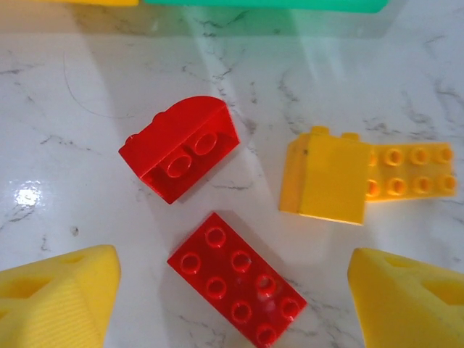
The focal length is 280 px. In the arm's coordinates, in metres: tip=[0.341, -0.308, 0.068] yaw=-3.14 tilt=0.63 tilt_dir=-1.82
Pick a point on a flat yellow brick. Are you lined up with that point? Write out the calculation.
Flat yellow brick: at (409, 172)
Where the gripper would land if it went straight down: (220, 244)
Error right in the picture ~ 0.106 m
Error up in the picture ~ 0.037 m
Picture right, in the arm's axes = (cos(yaw), sin(yaw)) = (cos(-3.14), sin(-3.14)) = (-1.000, -0.002)
Picture up, in the arm's axes = (-sin(yaw), cos(yaw)) = (0.002, -1.000)
Move = error right * picture right + error up * picture up = 0.106 * (-1.000, -0.002) + 0.037 * (0.002, -1.000) = (-0.106, -0.037) m
Goal = tip + move = (0.341, -0.308) + (-0.106, -0.037) = (0.235, -0.345) m
Distance to move = sqrt((-0.106)**2 + (-0.037)**2) = 0.112 m
Lined up (within 0.02 m)? 0.112 >= 0.02, so no
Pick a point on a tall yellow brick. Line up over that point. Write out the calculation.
Tall yellow brick: at (324, 176)
Where the gripper would land if it went straight down: (220, 244)
Error right in the picture ~ 0.045 m
Error up in the picture ~ 0.032 m
Picture right, in the arm's axes = (cos(yaw), sin(yaw)) = (cos(-3.14), sin(-3.14)) = (-1.000, -0.002)
Picture up, in the arm's axes = (-sin(yaw), cos(yaw)) = (0.002, -1.000)
Move = error right * picture right + error up * picture up = 0.045 * (-1.000, -0.002) + 0.032 * (0.002, -1.000) = (-0.045, -0.032) m
Goal = tip + move = (0.341, -0.308) + (-0.045, -0.032) = (0.296, -0.340) m
Distance to move = sqrt((-0.045)**2 + (-0.032)**2) = 0.055 m
Already lined up (within 0.02 m)? 0.055 >= 0.02, so no
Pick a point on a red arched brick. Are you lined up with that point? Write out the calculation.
Red arched brick: at (181, 158)
Where the gripper would land if it went straight down: (220, 244)
Error right in the picture ~ -0.019 m
Error up in the picture ~ 0.039 m
Picture right, in the arm's axes = (cos(yaw), sin(yaw)) = (cos(-3.14), sin(-3.14)) = (-1.000, -0.002)
Picture up, in the arm's axes = (-sin(yaw), cos(yaw)) = (0.002, -1.000)
Move = error right * picture right + error up * picture up = -0.019 * (-1.000, -0.002) + 0.039 * (0.002, -1.000) = (0.019, -0.039) m
Goal = tip + move = (0.341, -0.308) + (0.019, -0.039) = (0.360, -0.347) m
Distance to move = sqrt(0.019**2 + (-0.039)**2) = 0.043 m
Lined up (within 0.02 m)? 0.043 >= 0.02, so no
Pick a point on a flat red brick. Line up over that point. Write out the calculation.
Flat red brick: at (235, 279)
Where the gripper would land if it went straight down: (220, 244)
Error right in the picture ~ 0.007 m
Error up in the picture ~ -0.015 m
Picture right, in the arm's axes = (cos(yaw), sin(yaw)) = (cos(-3.14), sin(-3.14)) = (-1.000, -0.002)
Picture up, in the arm's axes = (-sin(yaw), cos(yaw)) = (0.002, -1.000)
Move = error right * picture right + error up * picture up = 0.007 * (-1.000, -0.002) + (-0.015) * (0.002, -1.000) = (-0.007, 0.015) m
Goal = tip + move = (0.341, -0.308) + (-0.007, 0.015) = (0.334, -0.293) m
Distance to move = sqrt((-0.007)**2 + 0.015**2) = 0.017 m
Already lined up (within 0.02 m)? 0.017 < 0.02, so yes
